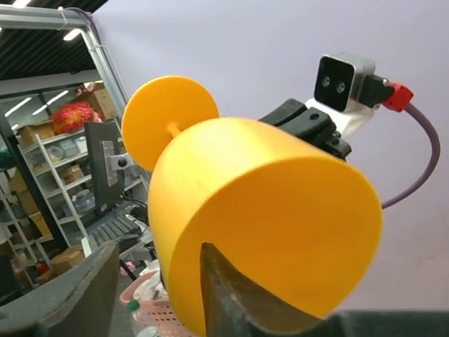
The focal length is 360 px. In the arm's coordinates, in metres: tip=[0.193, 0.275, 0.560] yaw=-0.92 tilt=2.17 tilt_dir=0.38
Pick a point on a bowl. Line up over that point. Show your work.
Bowl: pixel (268, 207)
Where the gripper would land: (158, 250)
Offset right in the image ~ 0.045 m
Offset up in the image ~ -0.022 m, after correcting for the viewing angle (in raw pixels, the point is above the landing spot)
Image right, in the arm's axes = (cos(yaw), sin(yaw)) = (cos(-0.92), sin(-0.92)) = (0.606, -0.796)
Image up, in the arm's axes = (-sin(yaw), cos(yaw)) = (0.796, 0.606)
Move = offset right * image right + offset up * image up = 0.045 * (0.606, -0.796) + (-0.022) * (0.796, 0.606) = (0.010, -0.049) m
Target = tip + move = (0.193, 0.275) + (0.010, -0.049) = (0.203, 0.226) m
Length of the move = sqrt(0.010**2 + (-0.049)**2) = 0.050 m
Lined up already (within 0.02 m)? 0.050 >= 0.02, so no
